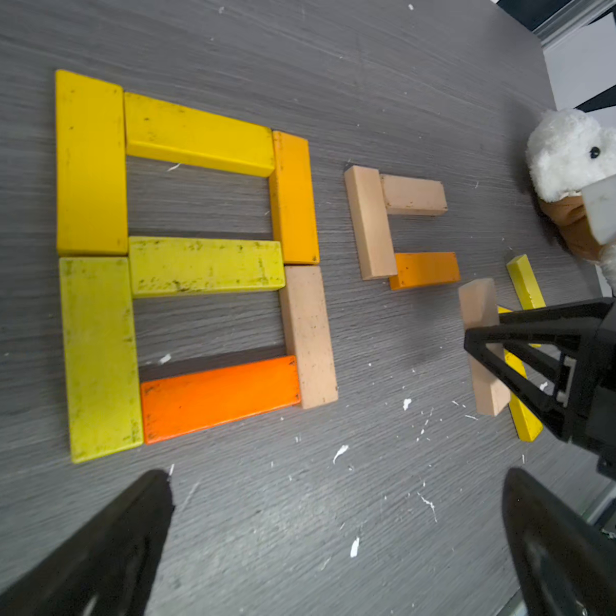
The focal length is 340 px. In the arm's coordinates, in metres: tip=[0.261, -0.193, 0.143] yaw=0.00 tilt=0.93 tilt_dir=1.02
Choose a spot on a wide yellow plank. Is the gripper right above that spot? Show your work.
Wide yellow plank: pixel (94, 278)
Spot straight below the gripper: (199, 447)
Offset right in the picture: about -0.063 m
Offset up in the picture: about 0.078 m
Picture right, in the arm's axes = (cos(yaw), sin(yaw)) = (cos(0.00), sin(0.00)) = (1.000, 0.000)
Picture up, in the arm's axes = (-sin(yaw), cos(yaw)) = (0.000, 1.000)
Move = offset right * picture right + offset up * picture up = -0.063 * (1.000, 0.000) + 0.078 * (0.000, 1.000) = (-0.063, 0.078) m
New position = tip + move = (0.261, -0.193) + (-0.063, 0.078) = (0.198, -0.115) m
Length of the move = sqrt((-0.063)^2 + 0.078^2) = 0.100 m
Lined up (within 0.02 m)? 0.100 >= 0.02, so no
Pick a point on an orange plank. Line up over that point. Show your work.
Orange plank: pixel (190, 403)
Spot straight below the gripper: (199, 447)
Offset right in the picture: about -0.011 m
Offset up in the picture: about 0.023 m
Picture right, in the arm's axes = (cos(yaw), sin(yaw)) = (cos(0.00), sin(0.00)) = (1.000, 0.000)
Picture up, in the arm's axes = (-sin(yaw), cos(yaw)) = (0.000, 1.000)
Move = offset right * picture right + offset up * picture up = -0.011 * (1.000, 0.000) + 0.023 * (0.000, 1.000) = (-0.011, 0.023) m
New position = tip + move = (0.261, -0.193) + (-0.011, 0.023) = (0.250, -0.170) m
Length of the move = sqrt((-0.011)^2 + 0.023^2) = 0.025 m
Lined up already (within 0.02 m)? 0.025 >= 0.02, so no
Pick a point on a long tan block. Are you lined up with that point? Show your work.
Long tan block: pixel (365, 191)
Spot straight below the gripper: (199, 447)
Offset right in the picture: about 0.112 m
Offset up in the picture: about 0.183 m
Picture right, in the arm's axes = (cos(yaw), sin(yaw)) = (cos(0.00), sin(0.00)) = (1.000, 0.000)
Picture up, in the arm's axes = (-sin(yaw), cos(yaw)) = (0.000, 1.000)
Move = offset right * picture right + offset up * picture up = 0.112 * (1.000, 0.000) + 0.183 * (0.000, 1.000) = (0.112, 0.183) m
New position = tip + move = (0.261, -0.193) + (0.112, 0.183) = (0.373, -0.010) m
Length of the move = sqrt(0.112^2 + 0.183^2) = 0.215 m
Lined up (within 0.02 m)? 0.215 >= 0.02, so no
